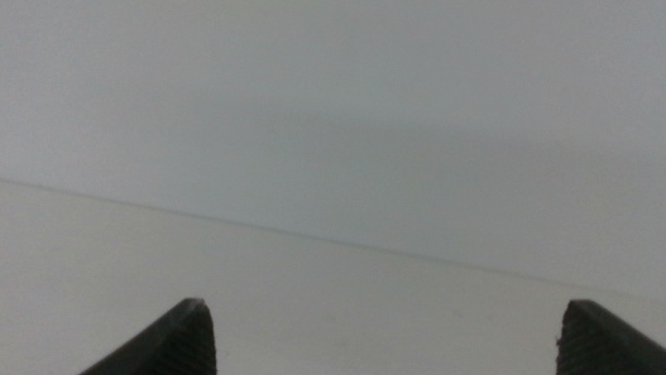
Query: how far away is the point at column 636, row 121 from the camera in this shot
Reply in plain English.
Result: 55.0 cm.
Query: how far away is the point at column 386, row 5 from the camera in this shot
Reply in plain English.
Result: 56.8 cm.
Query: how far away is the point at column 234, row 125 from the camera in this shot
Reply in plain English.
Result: 66.6 cm.
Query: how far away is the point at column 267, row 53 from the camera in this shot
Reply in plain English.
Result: 62.0 cm.
